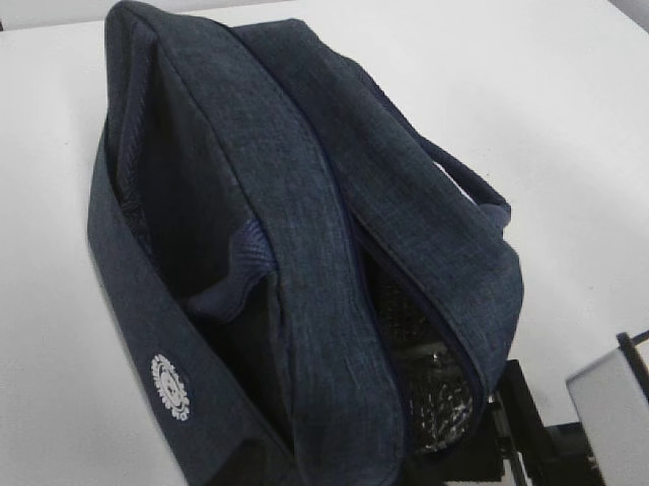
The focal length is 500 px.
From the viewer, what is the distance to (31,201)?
338 millimetres

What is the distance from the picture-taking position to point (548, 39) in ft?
2.071

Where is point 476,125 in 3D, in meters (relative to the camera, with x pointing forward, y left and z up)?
(0.489, -0.148, 0.100)

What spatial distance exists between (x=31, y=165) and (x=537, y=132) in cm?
44.6

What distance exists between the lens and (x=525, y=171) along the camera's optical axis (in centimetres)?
45.6

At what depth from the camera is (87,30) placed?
469 mm

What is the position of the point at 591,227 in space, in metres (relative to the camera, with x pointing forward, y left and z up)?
(0.424, -0.225, 0.000)

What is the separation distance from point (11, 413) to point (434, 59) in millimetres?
496

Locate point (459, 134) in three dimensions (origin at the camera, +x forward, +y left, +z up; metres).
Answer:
(0.474, -0.128, 0.088)

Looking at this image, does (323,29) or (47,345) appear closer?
(47,345)

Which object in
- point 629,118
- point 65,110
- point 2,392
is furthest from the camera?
point 629,118

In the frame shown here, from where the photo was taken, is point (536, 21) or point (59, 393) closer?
point (59, 393)

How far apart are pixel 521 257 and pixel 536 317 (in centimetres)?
5.2

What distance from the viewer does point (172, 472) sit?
25.4 cm

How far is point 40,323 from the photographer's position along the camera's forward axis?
0.942 ft

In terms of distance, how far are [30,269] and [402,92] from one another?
0.361m

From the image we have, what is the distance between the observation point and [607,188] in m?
0.462

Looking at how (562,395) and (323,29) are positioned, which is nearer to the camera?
(562,395)

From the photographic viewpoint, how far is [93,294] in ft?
1.000

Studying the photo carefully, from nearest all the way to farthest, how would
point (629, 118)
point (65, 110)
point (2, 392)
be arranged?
point (2, 392), point (65, 110), point (629, 118)

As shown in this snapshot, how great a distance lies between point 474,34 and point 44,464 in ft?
1.943

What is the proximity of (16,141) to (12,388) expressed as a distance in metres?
0.192

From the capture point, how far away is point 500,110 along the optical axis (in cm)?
51.2
